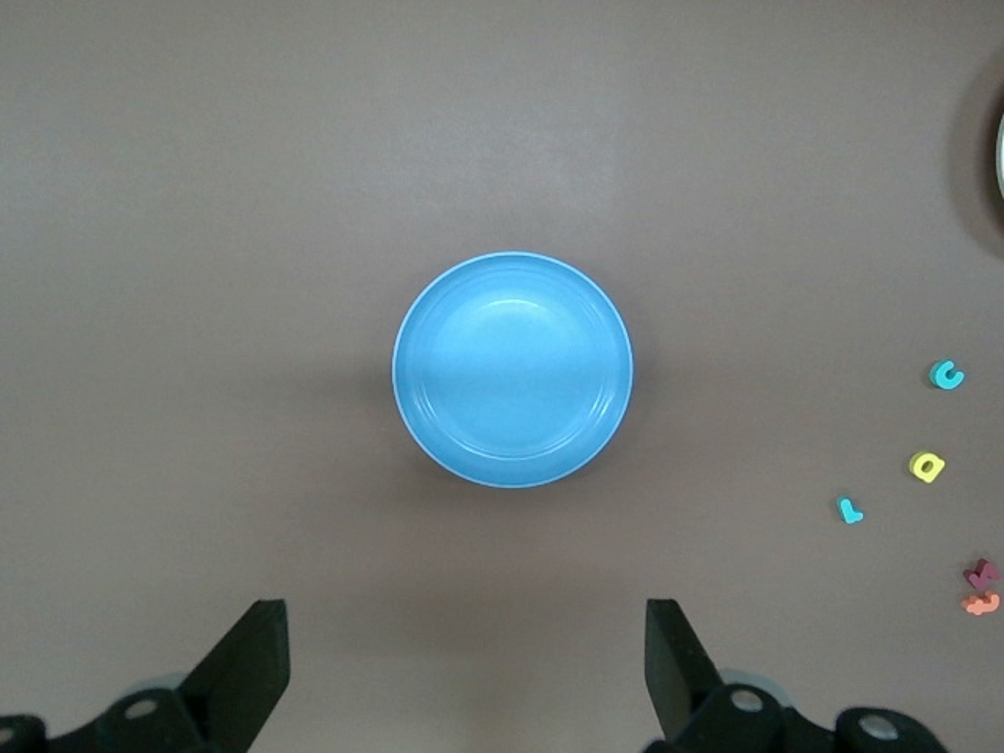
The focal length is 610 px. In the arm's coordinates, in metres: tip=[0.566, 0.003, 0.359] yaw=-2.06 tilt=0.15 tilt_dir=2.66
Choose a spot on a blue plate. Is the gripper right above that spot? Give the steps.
Blue plate: pixel (513, 369)
Going straight down, the gripper lands at: (493, 357)
Error right in the picture ≈ 0.018 m
Error up in the picture ≈ -0.010 m
Picture right, in the arm's axes = (cos(yaw), sin(yaw)) = (cos(-2.06), sin(-2.06)) = (-0.470, -0.883)
Picture up, in the arm's axes = (-sin(yaw), cos(yaw)) = (0.883, -0.470)
Move = error right · picture right + error up · picture up = 0.018 · (-0.470, -0.883) + (-0.010) · (0.883, -0.470) = (-0.017, -0.011) m
New position = tip + move = (0.566, 0.003) + (-0.017, -0.011) = (0.549, -0.008) m
Distance to move = √((-0.017)² + (-0.011)²) = 0.02025 m
Lined up (within 0.02 m)? 0.02025 ≥ 0.02, so no
